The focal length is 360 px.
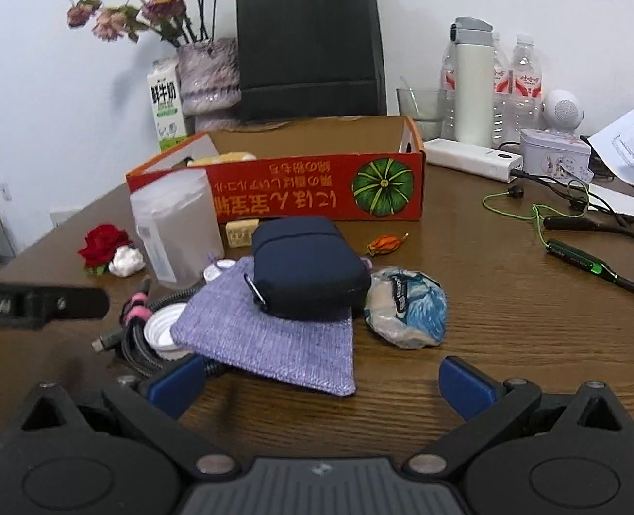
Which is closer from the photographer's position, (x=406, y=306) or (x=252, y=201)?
(x=406, y=306)

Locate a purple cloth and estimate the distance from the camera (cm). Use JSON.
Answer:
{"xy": [275, 339], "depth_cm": 19.5}

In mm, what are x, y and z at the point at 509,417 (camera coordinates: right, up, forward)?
(43, -35, 67)

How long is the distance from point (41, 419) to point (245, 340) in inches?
5.05

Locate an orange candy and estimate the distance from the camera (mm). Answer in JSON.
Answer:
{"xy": [385, 243], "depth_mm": 298}

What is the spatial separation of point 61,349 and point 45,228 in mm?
1368

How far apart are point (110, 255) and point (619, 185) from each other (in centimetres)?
73.7

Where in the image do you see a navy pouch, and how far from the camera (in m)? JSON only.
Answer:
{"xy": [308, 266], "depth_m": 0.220}

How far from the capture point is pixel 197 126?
0.69 m

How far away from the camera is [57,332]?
0.817 ft

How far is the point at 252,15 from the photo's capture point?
1.792ft

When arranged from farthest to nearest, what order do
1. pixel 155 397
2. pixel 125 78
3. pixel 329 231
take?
pixel 125 78 > pixel 329 231 > pixel 155 397

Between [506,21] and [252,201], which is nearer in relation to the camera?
[252,201]

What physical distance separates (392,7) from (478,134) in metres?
0.31

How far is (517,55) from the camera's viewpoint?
51.5cm

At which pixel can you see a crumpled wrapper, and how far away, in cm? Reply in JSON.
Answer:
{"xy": [408, 305], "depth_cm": 21.5}

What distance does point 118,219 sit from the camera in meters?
0.46

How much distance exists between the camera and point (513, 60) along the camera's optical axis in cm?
52.3

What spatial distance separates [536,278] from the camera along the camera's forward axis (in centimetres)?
25.1

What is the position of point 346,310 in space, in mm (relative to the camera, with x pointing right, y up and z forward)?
(19, -35, 236)

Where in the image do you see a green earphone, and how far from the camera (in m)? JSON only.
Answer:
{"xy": [580, 257], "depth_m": 0.250}

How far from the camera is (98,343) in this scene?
0.721 ft
